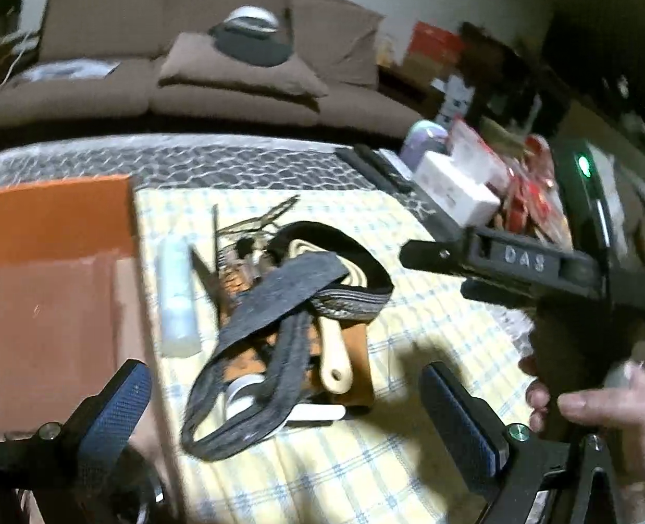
Prompt: Locate an orange cardboard box with one point.
Response: (32, 226)

Prompt: Depth order question: does the spot at (30, 189) come after the spot at (67, 288) going away from the camera? Return a boolean.
Response: false

Prompt: Point to the grey strap.
Response: (282, 294)

